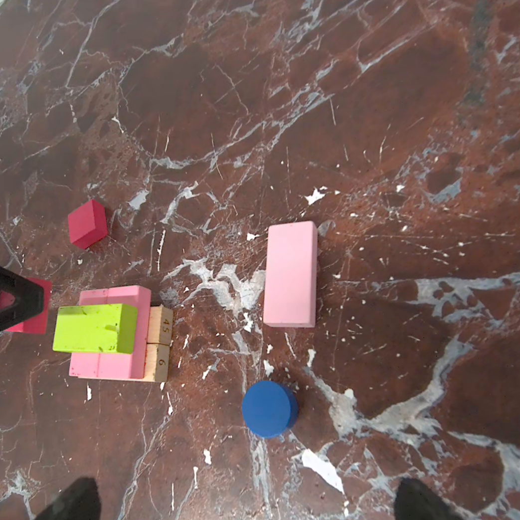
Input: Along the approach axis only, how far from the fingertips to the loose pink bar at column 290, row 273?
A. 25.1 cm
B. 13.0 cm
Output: B
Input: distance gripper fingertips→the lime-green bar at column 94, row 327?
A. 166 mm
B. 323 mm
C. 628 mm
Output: A
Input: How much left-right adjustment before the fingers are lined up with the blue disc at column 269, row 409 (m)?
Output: Right 0.017 m.
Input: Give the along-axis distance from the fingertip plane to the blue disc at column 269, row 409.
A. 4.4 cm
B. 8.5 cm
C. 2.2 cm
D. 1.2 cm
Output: B
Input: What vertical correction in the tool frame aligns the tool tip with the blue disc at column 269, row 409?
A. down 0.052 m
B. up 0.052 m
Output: A
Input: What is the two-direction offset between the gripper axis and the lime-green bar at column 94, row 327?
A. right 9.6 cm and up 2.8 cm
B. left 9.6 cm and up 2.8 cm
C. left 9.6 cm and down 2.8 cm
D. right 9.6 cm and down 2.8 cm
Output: C
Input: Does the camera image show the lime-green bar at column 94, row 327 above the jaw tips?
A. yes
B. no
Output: A
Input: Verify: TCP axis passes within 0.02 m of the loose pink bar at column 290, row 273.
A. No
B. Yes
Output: A
